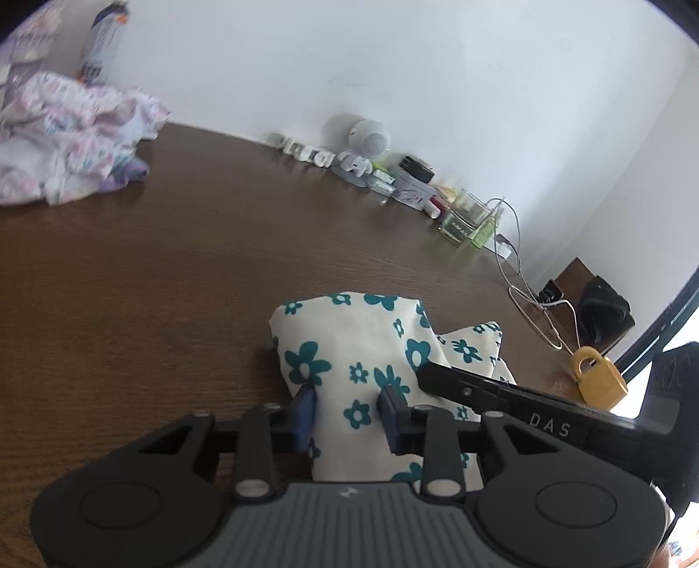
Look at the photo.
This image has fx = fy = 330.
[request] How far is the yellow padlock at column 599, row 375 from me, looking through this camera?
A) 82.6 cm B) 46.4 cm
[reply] B) 46.4 cm
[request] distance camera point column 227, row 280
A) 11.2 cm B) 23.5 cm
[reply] B) 23.5 cm
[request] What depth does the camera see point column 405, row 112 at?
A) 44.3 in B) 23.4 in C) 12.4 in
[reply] B) 23.4 in
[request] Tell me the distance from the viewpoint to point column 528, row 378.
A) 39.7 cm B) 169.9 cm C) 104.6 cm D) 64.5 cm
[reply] A) 39.7 cm
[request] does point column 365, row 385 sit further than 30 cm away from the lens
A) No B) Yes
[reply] A) No
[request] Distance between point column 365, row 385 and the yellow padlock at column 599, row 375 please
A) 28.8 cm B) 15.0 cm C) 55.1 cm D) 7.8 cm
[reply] C) 55.1 cm
